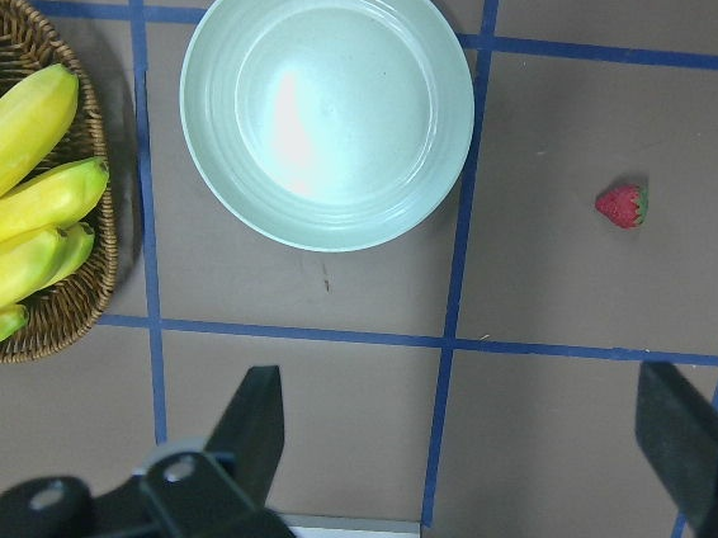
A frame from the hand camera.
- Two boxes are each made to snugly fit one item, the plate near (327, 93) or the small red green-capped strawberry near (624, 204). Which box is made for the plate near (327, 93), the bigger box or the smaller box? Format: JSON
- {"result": "the bigger box"}
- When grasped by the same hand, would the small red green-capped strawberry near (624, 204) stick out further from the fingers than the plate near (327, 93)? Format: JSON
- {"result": "no"}
